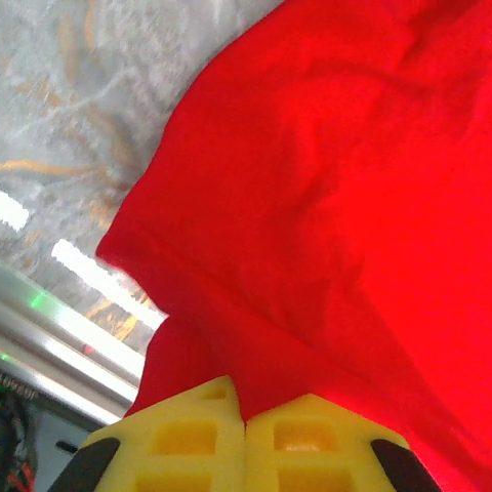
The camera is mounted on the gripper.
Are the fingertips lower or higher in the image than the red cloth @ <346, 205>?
lower
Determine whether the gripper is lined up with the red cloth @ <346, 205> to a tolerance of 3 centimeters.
no
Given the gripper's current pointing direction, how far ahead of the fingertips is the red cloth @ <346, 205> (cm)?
12.5 centimeters
